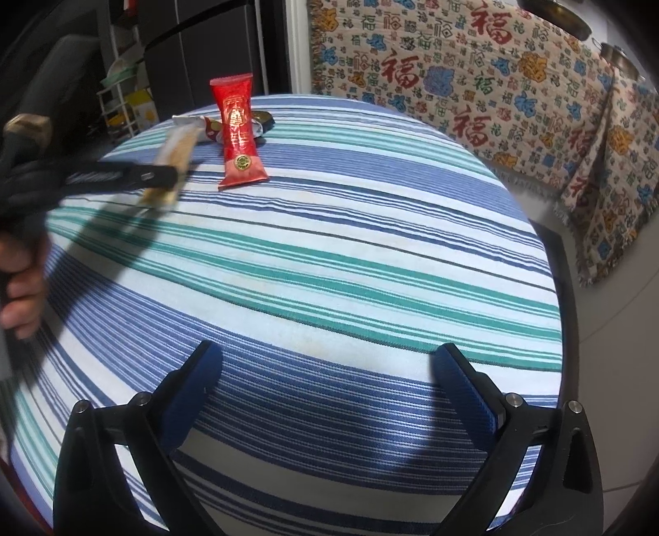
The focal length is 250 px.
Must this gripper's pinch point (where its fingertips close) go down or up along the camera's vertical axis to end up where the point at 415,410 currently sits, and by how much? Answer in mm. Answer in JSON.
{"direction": "down", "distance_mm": 24}

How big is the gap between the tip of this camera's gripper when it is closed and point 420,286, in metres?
0.06

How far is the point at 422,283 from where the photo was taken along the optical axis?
136 millimetres

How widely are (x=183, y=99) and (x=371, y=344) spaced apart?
1.32 m

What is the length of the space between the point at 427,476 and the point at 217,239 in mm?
180

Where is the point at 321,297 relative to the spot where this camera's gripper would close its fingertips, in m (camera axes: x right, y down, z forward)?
(-0.004, -0.024, 0.002)

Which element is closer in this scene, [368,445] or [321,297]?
[368,445]

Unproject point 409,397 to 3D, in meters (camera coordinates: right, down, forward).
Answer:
(0.037, 0.055, 0.100)

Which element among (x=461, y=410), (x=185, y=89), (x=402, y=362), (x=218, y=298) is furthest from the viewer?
(x=185, y=89)

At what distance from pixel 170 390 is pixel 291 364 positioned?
2.21 inches

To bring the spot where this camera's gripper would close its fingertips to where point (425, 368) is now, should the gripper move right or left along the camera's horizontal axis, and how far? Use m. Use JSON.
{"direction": "right", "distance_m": 0.045}

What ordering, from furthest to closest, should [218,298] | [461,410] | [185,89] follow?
1. [185,89]
2. [218,298]
3. [461,410]

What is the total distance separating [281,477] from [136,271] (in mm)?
158

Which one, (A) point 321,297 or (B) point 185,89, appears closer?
(A) point 321,297

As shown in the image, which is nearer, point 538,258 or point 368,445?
point 368,445

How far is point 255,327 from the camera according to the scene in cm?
12.1

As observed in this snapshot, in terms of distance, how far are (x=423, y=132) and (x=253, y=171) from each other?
220 mm

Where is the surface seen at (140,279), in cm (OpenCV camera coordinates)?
(-12.7, 0.4, 14.0)

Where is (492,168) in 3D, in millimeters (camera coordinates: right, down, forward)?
(536, -341, 642)

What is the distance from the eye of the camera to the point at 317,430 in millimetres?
92

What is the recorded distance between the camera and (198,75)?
2.377 ft

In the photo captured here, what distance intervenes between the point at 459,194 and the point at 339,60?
72.1 centimetres

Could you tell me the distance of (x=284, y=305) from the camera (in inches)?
5.08

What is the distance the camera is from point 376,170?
0.21 m

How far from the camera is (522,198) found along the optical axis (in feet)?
2.17

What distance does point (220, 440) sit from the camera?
87 millimetres

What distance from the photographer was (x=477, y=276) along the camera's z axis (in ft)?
0.45
